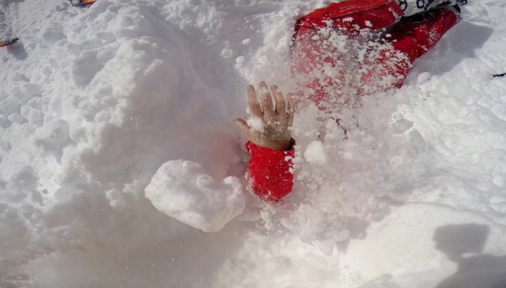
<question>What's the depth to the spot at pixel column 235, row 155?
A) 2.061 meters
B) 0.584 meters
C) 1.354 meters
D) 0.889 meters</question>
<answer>C</answer>
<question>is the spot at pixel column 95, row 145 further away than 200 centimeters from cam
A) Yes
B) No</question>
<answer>B</answer>
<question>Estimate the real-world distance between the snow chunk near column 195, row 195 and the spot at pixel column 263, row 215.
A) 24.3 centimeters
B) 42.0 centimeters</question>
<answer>A</answer>
